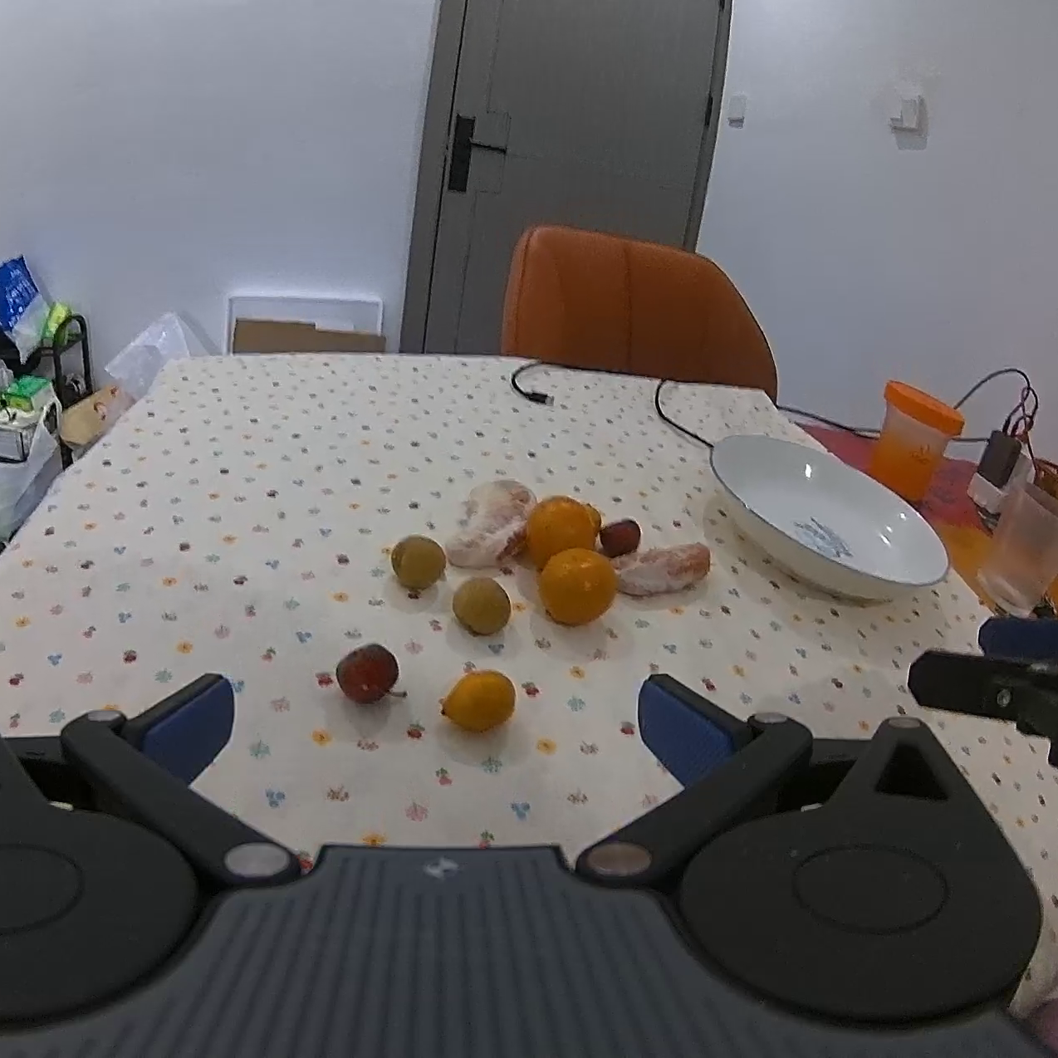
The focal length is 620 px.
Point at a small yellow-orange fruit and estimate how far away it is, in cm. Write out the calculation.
Pixel: (480, 699)
Edge pixels: (441, 702), (516, 702)
Span in pixels = 516 - 441 = 75 px
Actual span ≈ 3.0 cm
Distance from the camera = focal length × actual span / span in pixels = 620 × 3.0 / 75 = 24.8 cm
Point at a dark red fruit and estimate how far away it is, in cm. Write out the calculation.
Pixel: (368, 673)
Edge pixels: (340, 688), (396, 660)
Span in pixels = √((396 - 340)² + (688 - 660)²) = 63 px
Actual span ≈ 2.5 cm
Distance from the camera = focal length × actual span / span in pixels = 620 × 2.5 / 63 = 24.6 cm
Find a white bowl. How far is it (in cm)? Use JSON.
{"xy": [887, 560], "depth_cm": 39.0}
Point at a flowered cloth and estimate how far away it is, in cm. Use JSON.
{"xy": [247, 494], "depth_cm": 37.7}
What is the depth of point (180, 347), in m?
1.54
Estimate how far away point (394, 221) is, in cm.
161.9
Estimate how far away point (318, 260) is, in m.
1.66
